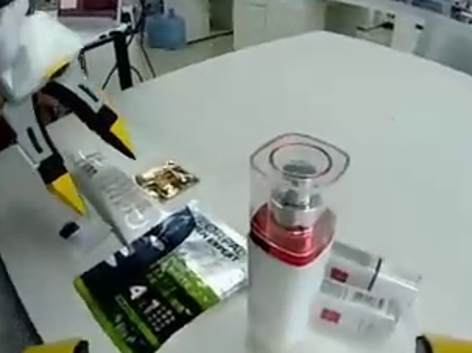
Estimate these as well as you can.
Q1. Depth of the bottle at 295,170 from the viewer? Tell me briefly.
A1. The depth is 14.2 centimeters.

Q2. To pick up the bottle at 295,170, how wide is it across? Tell me briefly.
A2. Just about 4.0 centimeters.

